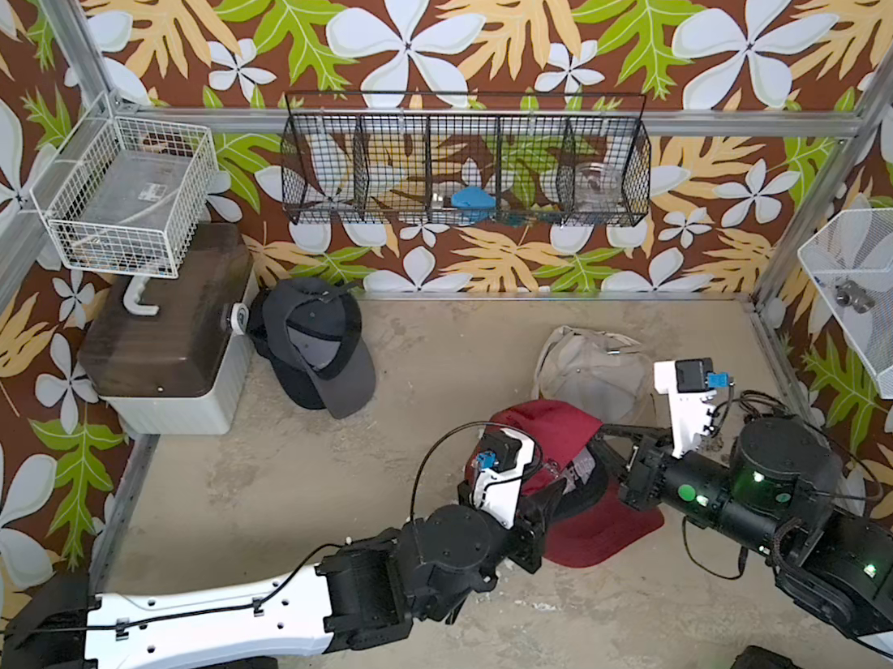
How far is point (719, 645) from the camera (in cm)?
82.2
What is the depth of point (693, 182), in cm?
106.2
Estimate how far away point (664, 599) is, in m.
0.855
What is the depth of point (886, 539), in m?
0.465
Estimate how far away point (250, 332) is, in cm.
101.4
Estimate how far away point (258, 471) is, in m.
0.986
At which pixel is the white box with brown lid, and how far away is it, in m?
(161, 353), 0.935 m
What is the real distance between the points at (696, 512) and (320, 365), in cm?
71.0
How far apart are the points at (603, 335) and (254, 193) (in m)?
0.676
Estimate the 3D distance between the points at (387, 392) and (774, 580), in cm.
73.3
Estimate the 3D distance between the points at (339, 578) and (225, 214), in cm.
81.8
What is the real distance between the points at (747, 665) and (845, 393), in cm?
56.2
